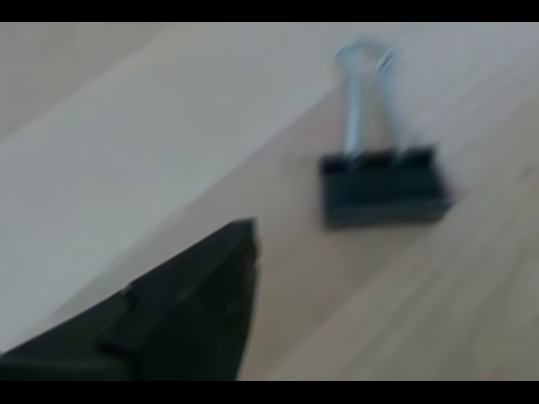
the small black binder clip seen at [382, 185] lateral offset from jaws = 1 mm to the left
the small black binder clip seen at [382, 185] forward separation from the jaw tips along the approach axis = 37 mm
